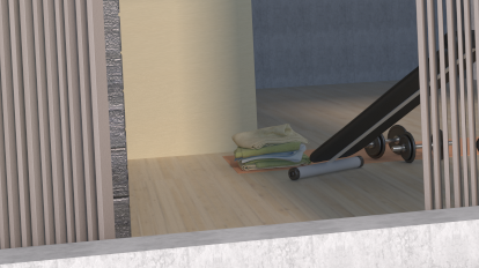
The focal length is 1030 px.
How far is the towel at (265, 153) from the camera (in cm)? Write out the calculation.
Edge pixels: (234, 157), (304, 152)
True size ~ 40.0 cm
Apparent size = sqrt((304 - 234)**2 + (157 - 152)**2) = 70 px
Depth = focal length * true size / apparent size = 1030 * 40.0 / 70 = 588.6 cm
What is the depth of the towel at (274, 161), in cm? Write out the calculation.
Edge pixels: (239, 165), (304, 157)
True size ~ 37.0 cm
Apparent size = sqrt((304 - 239)**2 + (165 - 157)**2) = 65 px
Depth = focal length * true size / apparent size = 1030 * 37.0 / 65 = 586.3 cm
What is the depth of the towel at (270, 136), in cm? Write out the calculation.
Edge pixels: (233, 141), (298, 133)
True size ~ 37.2 cm
Apparent size = sqrt((298 - 233)**2 + (141 - 133)**2) = 65 px
Depth = focal length * true size / apparent size = 1030 * 37.2 / 65 = 589.5 cm
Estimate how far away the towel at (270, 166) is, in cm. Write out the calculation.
Edge pixels: (236, 165), (305, 162)
True size ~ 39.8 cm
Apparent size = sqrt((305 - 236)**2 + (165 - 162)**2) = 69 px
Depth = focal length * true size / apparent size = 1030 * 39.8 / 69 = 594.1 cm
